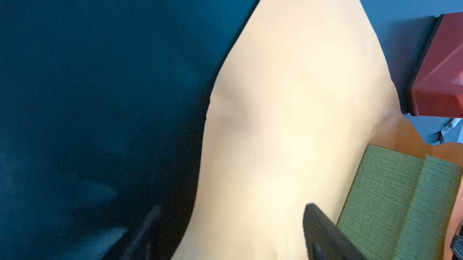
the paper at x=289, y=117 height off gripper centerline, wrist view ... 1.2 cm up
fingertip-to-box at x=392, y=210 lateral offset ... 15.7 cm right
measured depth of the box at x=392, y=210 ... 19.5 cm
